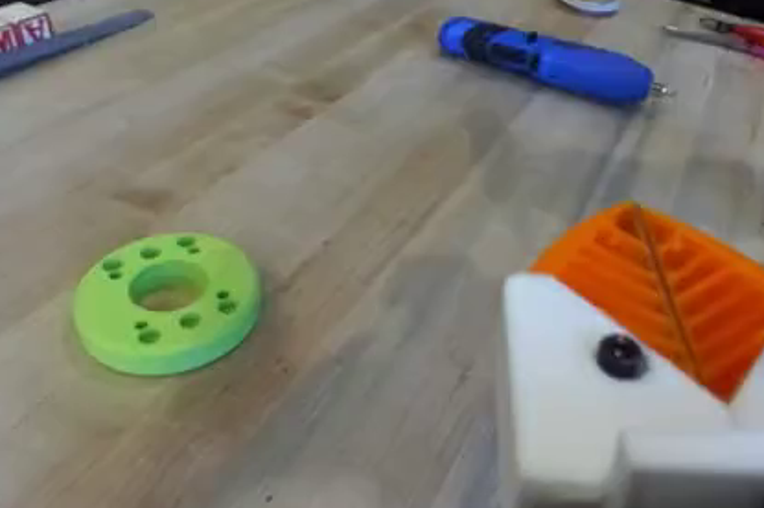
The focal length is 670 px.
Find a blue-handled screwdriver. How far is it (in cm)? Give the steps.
Position in the image: (547, 57)
Edges: (439, 29), (653, 90)
Size in pixels = sqrt((653 - 439)**2 + (90 - 29)**2) = 223 px
True size ~ 20.9 cm
Distance from the camera = focal length * true size / size in pixels = 670 * 20.9 / 223 = 62.8 cm
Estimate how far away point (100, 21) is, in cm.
60.8
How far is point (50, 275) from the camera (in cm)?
36.7
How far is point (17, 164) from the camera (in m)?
0.44
